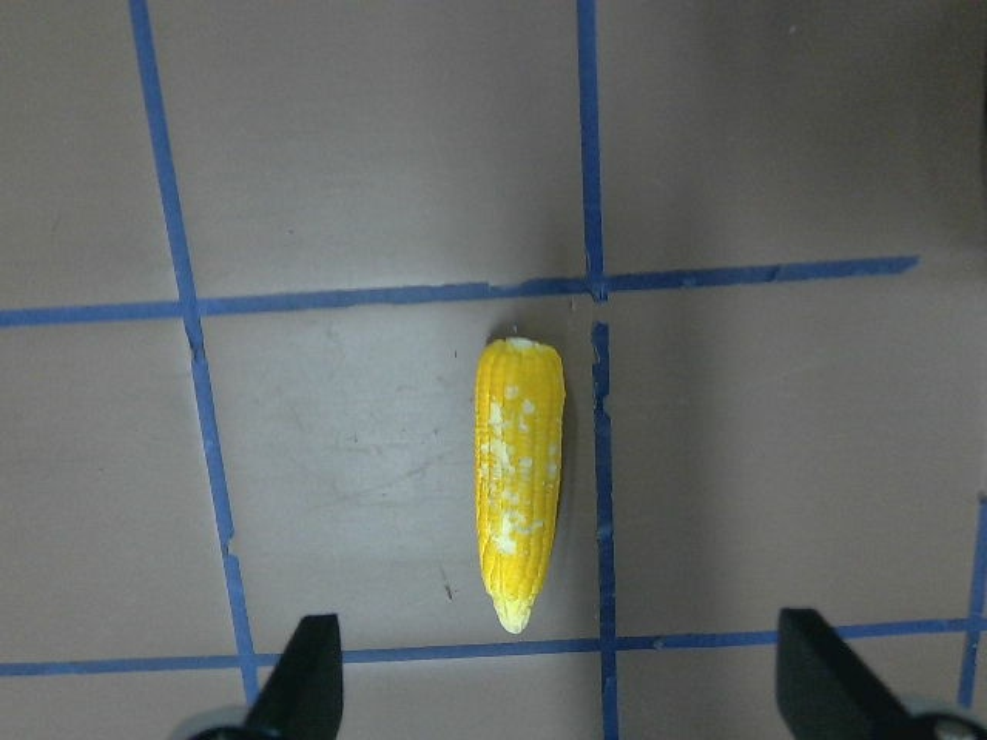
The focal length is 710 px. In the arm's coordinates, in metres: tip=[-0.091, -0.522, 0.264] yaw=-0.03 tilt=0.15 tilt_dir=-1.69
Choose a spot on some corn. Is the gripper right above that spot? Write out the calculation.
Corn: pixel (518, 373)
Where the gripper would land: (526, 375)
Gap right in the picture: about -0.004 m
Gap up in the picture: about 0.001 m
Picture right, in the arm's axes = (cos(yaw), sin(yaw)) = (cos(-0.03), sin(-0.03)) = (1.000, -0.030)
Picture up, in the arm's axes = (-sin(yaw), cos(yaw)) = (0.030, 1.000)
Move = gap right * picture right + gap up * picture up = -0.004 * (1.000, -0.030) + 0.001 * (0.030, 1.000) = (-0.004, 0.001) m
Target = tip + move = (-0.091, -0.522) + (-0.004, 0.001) = (-0.095, -0.521) m
Length of the move = sqrt((-0.004)^2 + 0.001^2) = 0.004 m
Lined up (within 0.02 m)? 0.004 < 0.02, so yes
